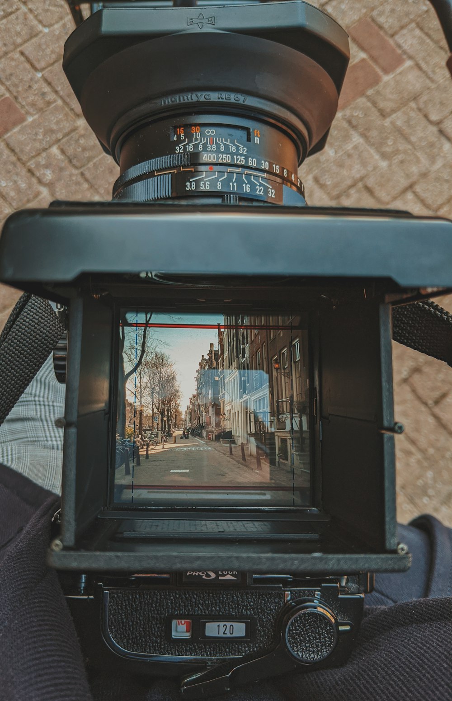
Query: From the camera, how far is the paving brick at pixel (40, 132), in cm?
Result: That's 210.1 cm.
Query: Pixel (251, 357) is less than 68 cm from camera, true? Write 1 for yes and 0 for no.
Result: 0
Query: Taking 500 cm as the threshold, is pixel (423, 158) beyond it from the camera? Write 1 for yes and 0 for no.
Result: 0
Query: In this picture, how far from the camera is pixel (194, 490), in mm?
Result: About 1016 mm from the camera.
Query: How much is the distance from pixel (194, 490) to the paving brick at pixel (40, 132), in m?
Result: That's roughly 1.425 m.
